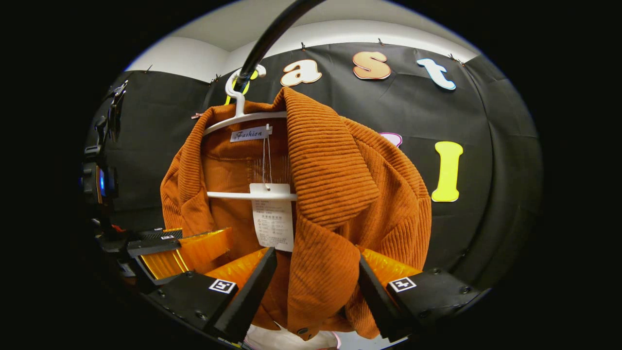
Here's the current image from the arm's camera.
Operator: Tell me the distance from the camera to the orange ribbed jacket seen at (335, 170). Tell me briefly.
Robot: About 10 centimeters.
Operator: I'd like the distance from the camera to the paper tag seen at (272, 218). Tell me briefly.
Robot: The depth is 16 centimeters.
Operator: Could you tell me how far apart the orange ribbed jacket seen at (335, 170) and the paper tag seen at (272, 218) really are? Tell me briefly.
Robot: They're about 10 centimeters apart.
